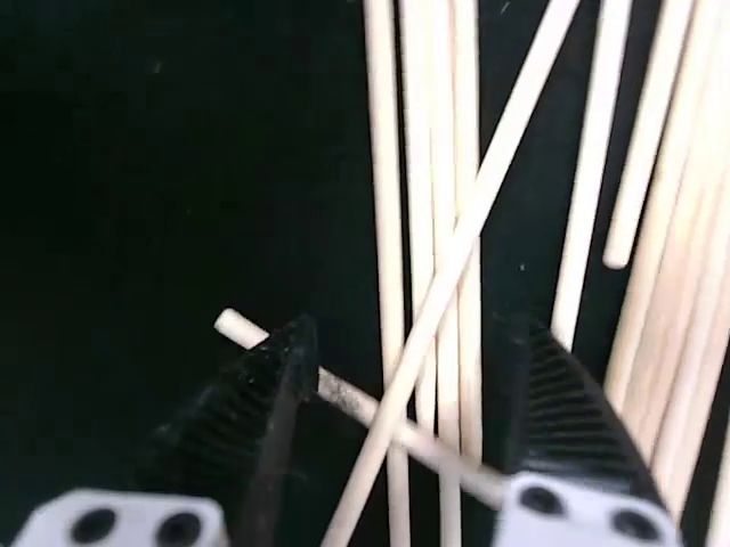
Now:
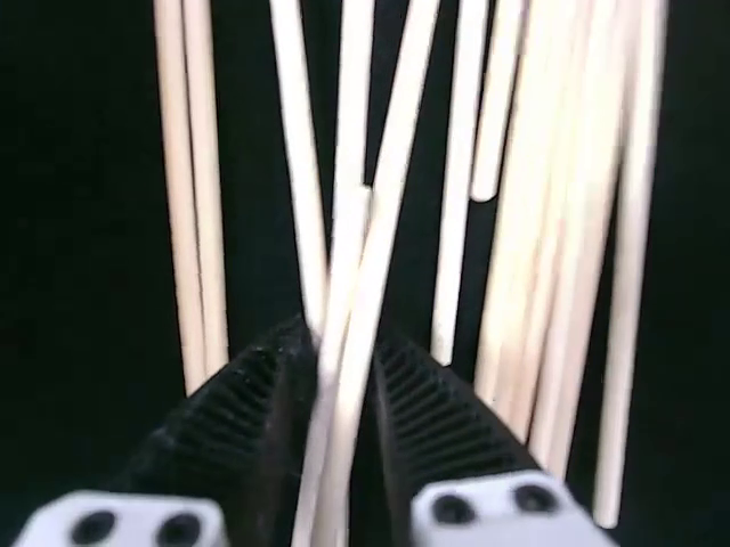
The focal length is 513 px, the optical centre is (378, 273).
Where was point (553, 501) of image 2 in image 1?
on the gripper
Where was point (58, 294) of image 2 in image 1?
[175, 343]
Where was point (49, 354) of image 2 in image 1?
[160, 403]
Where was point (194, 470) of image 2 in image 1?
on the gripper
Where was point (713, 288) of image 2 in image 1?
out of view
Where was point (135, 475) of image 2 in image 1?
on the gripper
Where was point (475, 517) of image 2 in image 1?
on the gripper
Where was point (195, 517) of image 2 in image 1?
on the gripper
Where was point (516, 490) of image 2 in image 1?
on the gripper
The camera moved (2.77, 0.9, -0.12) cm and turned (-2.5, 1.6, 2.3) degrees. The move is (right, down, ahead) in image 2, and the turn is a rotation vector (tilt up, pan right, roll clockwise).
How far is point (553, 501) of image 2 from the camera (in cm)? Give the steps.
Same point in image 1: it moves with the camera, so can't triangulate
Depth ≈ 7.7 cm
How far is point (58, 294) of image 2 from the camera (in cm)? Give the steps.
Same point in image 1: (175, 343)
Lens distortion: small
Without the rotation = (175, 343) rotated by (2.5, -1.6, -2.3) degrees = (162, 329)
Parallax in x = 162 - 58 = 104 px
Pixels from centre = 162 - 378 = -216 px
Depth = (focal length × move right - pixels from centre × move ahead) / parallax = (513 × 2.77 - (-216) × (-0.12)) / 104 = (1421.01 - 25.92) / 104 = 1395.09 / 104 = 13.4 cm
